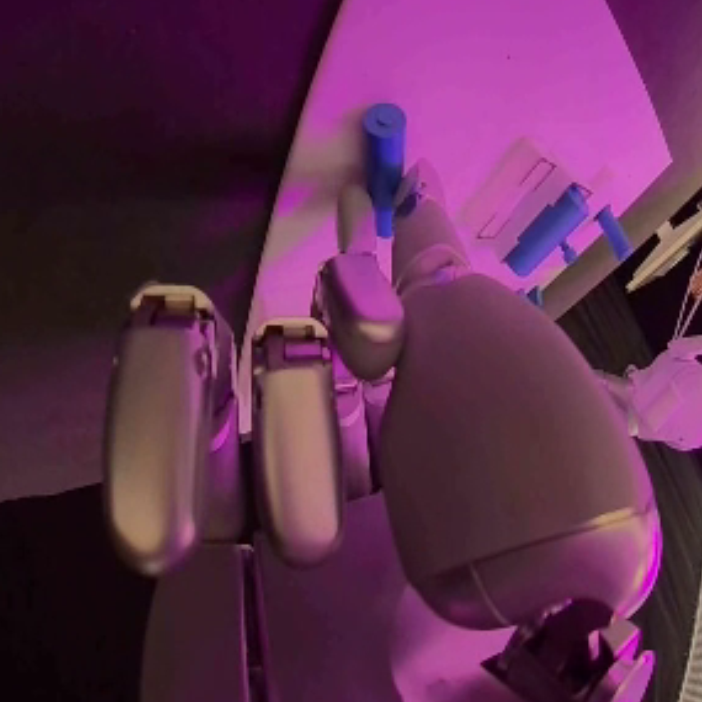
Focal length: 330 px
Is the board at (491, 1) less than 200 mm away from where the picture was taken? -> yes
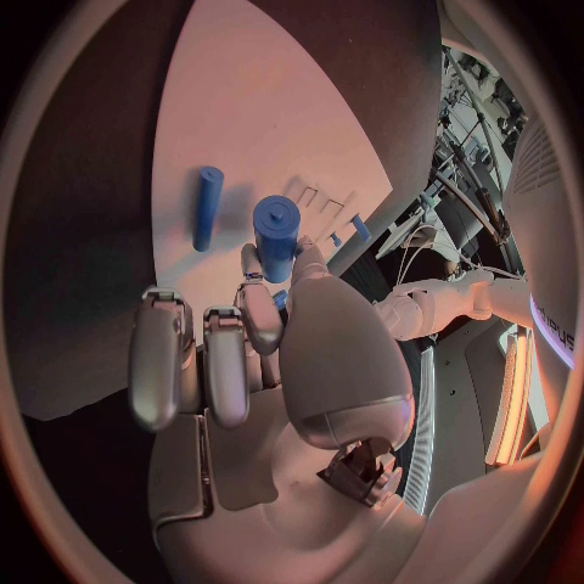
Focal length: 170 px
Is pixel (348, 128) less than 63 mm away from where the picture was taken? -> no
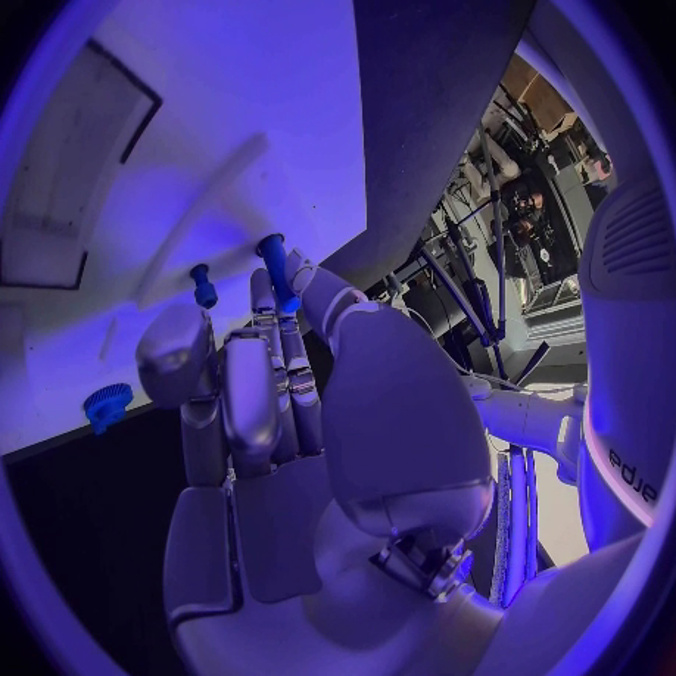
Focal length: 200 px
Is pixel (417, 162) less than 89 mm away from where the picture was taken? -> no
